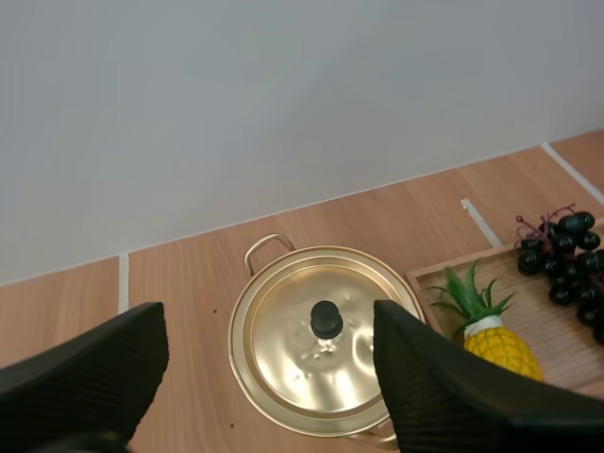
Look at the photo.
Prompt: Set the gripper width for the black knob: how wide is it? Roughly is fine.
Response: 1 in

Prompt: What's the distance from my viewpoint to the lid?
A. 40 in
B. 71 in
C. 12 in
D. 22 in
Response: C

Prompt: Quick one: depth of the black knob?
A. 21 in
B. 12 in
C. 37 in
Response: B

